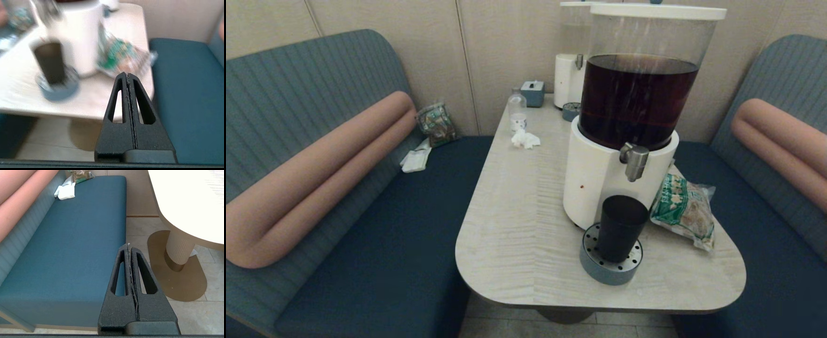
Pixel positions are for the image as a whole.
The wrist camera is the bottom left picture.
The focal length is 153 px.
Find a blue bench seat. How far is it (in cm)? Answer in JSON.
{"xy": [69, 247], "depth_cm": 70.3}
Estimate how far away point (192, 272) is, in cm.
111.8
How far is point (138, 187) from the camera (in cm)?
143.4
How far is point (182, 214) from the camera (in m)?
0.397
